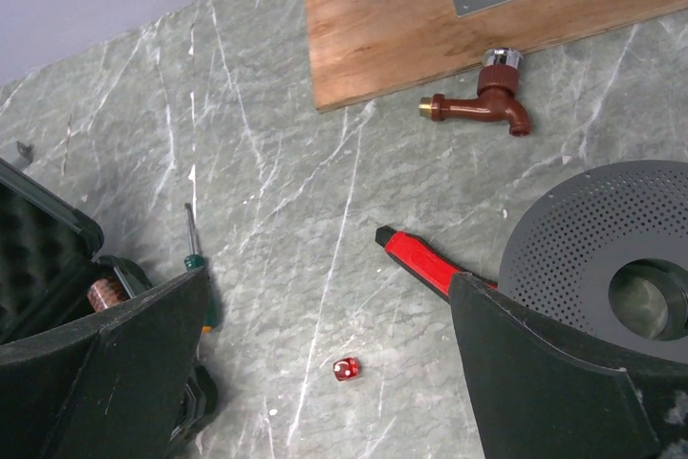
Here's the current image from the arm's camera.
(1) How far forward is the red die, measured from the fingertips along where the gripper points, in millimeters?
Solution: 63 mm forward.
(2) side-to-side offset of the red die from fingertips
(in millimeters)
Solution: Roughly 8 mm to the right for the red die.
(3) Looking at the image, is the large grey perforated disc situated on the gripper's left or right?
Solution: For the large grey perforated disc, it's right.
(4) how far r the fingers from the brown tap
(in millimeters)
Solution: It's 316 mm.
